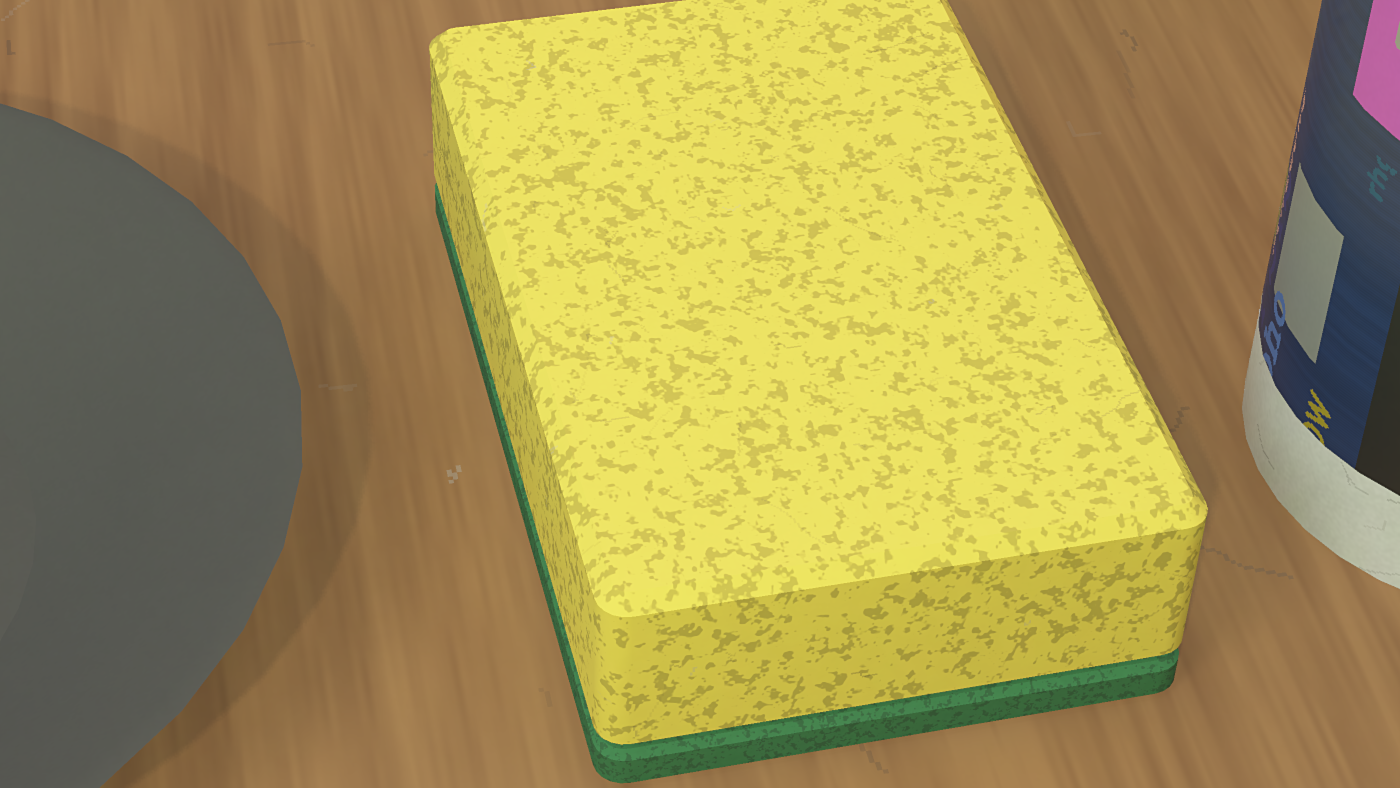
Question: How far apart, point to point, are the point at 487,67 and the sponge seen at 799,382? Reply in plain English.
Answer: Around 7.3 cm.

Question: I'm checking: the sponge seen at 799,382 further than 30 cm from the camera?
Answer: yes

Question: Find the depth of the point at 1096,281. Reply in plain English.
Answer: About 43.1 cm.

